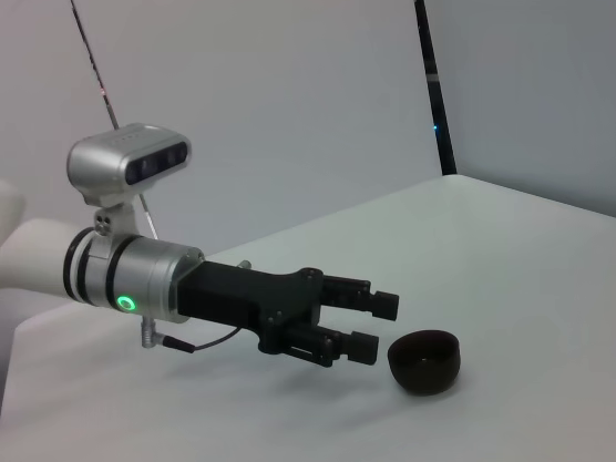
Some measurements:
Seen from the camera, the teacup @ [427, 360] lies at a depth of 496 mm.
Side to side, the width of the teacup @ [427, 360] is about 50 mm.
